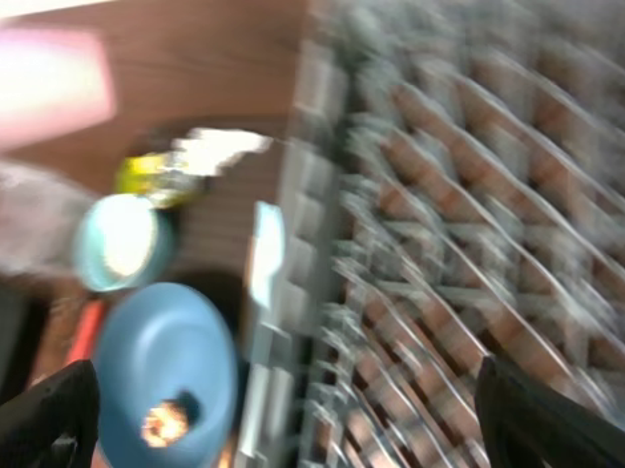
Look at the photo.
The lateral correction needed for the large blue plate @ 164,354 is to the left.
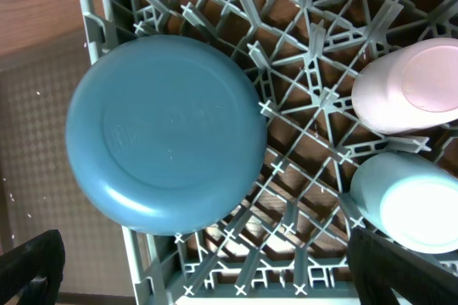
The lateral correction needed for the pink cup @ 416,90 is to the right.
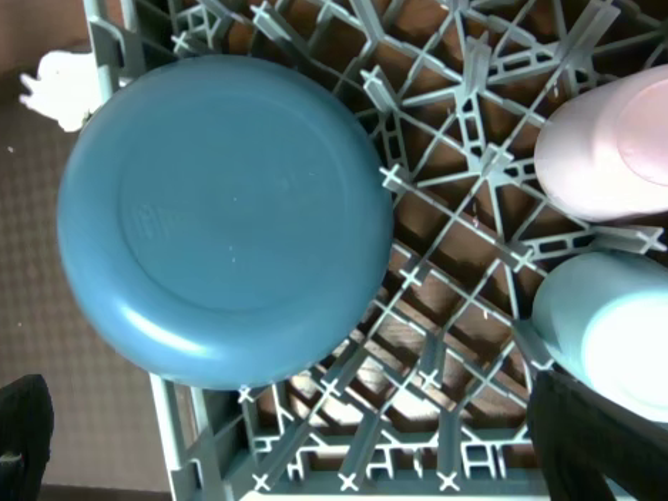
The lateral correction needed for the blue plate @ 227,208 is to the left.
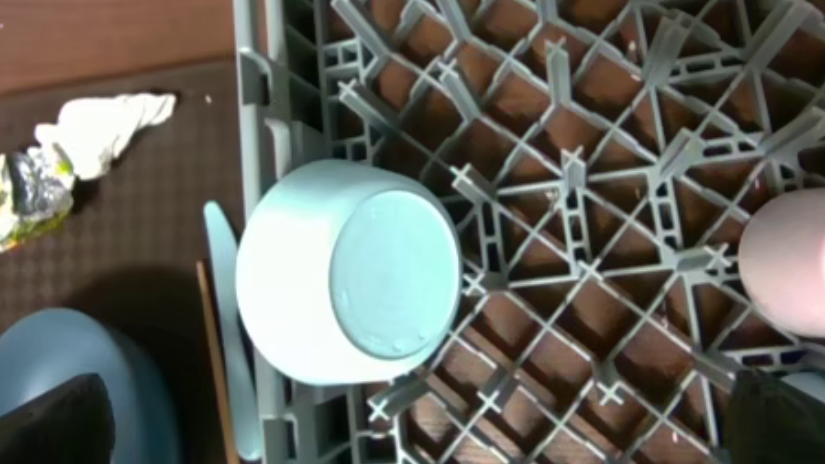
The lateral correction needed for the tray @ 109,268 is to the left.
